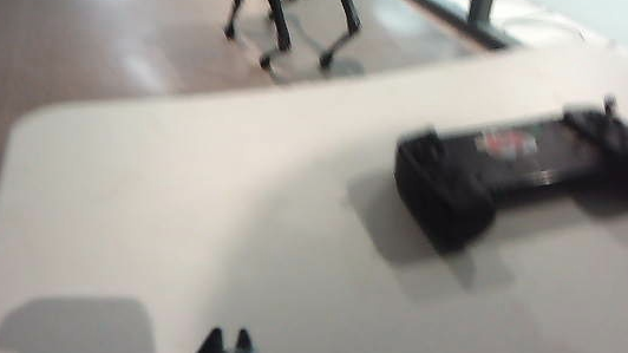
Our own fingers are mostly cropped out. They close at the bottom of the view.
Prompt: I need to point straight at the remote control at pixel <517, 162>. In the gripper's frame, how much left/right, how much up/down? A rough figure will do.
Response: 20 cm right; 15 cm down

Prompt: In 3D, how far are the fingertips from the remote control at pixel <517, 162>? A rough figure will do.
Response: Around 40 cm

